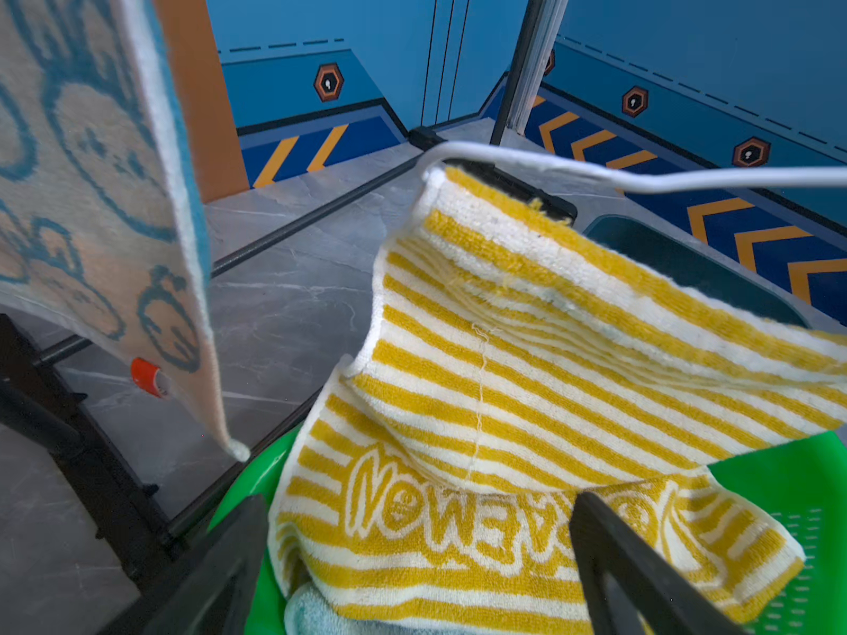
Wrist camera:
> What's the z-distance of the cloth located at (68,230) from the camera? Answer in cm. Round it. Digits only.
13
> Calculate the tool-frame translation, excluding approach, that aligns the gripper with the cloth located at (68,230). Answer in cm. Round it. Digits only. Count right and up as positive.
[-13, 6]
